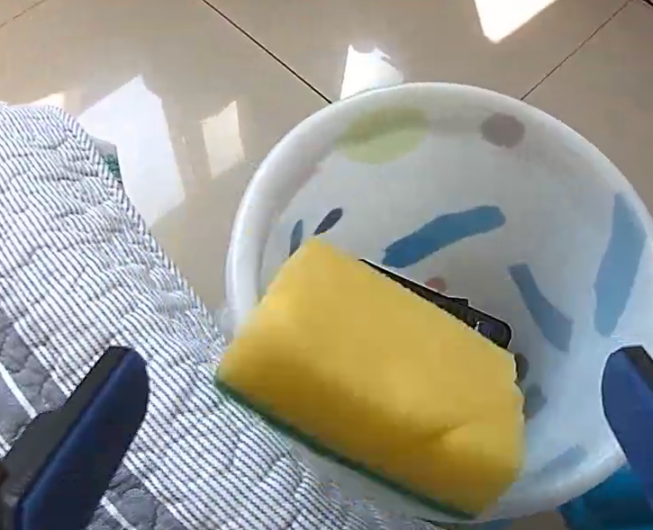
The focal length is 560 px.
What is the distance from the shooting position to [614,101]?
0.667 metres

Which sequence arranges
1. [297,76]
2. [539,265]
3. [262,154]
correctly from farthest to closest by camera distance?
[297,76] → [262,154] → [539,265]

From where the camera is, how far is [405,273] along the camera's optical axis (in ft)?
1.216

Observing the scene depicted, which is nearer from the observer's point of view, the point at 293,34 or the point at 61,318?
the point at 61,318

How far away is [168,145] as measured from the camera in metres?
0.588

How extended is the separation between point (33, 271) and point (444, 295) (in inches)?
9.78

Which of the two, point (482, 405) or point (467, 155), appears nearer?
point (482, 405)

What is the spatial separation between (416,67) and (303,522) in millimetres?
592

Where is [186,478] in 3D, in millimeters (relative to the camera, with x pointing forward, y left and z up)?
(198, 54, -83)

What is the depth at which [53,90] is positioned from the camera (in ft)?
2.006

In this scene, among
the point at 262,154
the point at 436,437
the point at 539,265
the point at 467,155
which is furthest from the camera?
the point at 262,154

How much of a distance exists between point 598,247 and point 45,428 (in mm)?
250

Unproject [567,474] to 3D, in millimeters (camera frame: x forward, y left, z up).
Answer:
(170, -82, -75)

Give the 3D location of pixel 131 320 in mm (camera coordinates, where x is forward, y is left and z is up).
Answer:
(225, 83, -25)

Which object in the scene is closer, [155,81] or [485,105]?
[485,105]

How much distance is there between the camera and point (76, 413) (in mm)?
89

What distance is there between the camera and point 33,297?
221mm

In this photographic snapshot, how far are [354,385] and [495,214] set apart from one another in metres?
0.197

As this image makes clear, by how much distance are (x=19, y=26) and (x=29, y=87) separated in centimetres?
13.7

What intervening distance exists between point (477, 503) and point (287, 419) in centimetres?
5.5

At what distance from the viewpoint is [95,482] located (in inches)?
3.50

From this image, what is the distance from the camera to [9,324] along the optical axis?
0.216 meters

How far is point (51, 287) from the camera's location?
22.4 cm
